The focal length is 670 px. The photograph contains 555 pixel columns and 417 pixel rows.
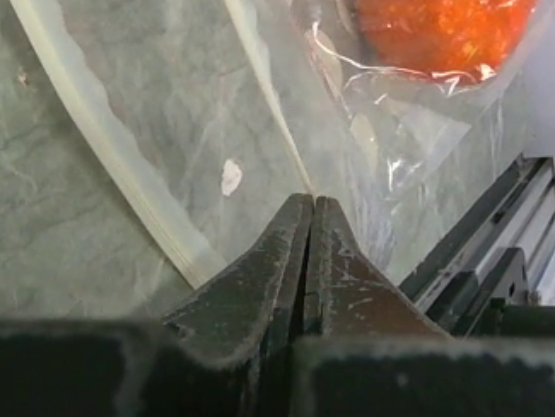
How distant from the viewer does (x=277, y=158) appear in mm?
210

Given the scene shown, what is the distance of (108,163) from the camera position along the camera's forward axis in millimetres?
153

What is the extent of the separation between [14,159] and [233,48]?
80mm

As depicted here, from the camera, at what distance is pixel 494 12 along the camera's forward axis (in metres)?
0.234

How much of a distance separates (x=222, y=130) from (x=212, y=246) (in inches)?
1.27

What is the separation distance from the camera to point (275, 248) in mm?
113

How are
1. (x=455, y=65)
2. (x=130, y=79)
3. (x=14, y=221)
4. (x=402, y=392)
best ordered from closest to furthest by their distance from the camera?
(x=402, y=392), (x=14, y=221), (x=130, y=79), (x=455, y=65)

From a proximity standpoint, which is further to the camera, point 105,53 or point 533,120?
point 533,120

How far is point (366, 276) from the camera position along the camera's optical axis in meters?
0.103

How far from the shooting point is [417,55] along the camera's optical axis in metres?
0.239

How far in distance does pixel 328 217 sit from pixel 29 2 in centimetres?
7.4

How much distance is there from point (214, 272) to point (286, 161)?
0.050m

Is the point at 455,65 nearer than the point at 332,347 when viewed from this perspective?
No

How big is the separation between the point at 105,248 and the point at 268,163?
0.069 m

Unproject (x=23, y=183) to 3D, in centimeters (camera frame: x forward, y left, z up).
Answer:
(13.5, 4.9, 0.5)

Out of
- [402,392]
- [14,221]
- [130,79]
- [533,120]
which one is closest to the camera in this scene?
[402,392]

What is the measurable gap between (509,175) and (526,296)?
4.12 inches

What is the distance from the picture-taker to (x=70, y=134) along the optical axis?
0.472 ft

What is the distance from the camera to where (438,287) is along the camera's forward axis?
35.3 cm

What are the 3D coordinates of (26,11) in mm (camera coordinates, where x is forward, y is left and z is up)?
(135, 50, 40)

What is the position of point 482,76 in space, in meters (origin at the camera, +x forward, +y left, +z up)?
(0.247, -0.078, 0.050)

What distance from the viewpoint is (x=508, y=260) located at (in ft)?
1.379

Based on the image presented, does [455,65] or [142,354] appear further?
[455,65]
